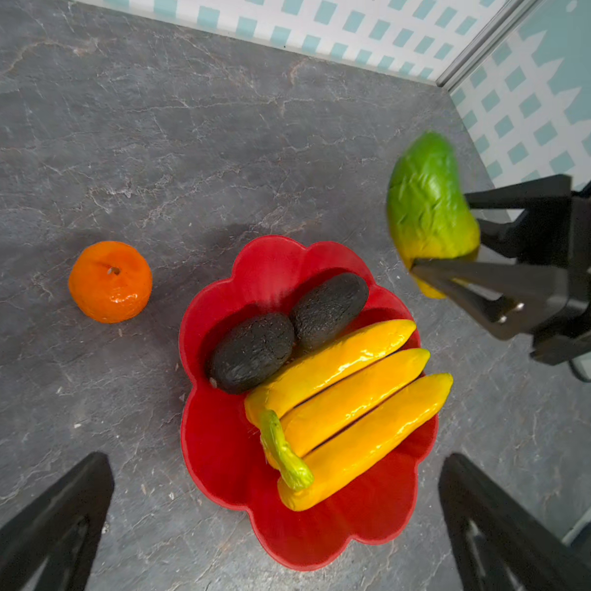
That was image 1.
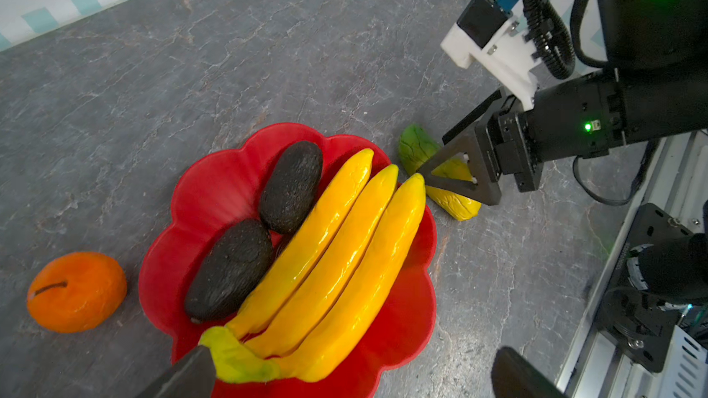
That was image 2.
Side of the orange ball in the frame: left.
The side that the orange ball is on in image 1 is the left.
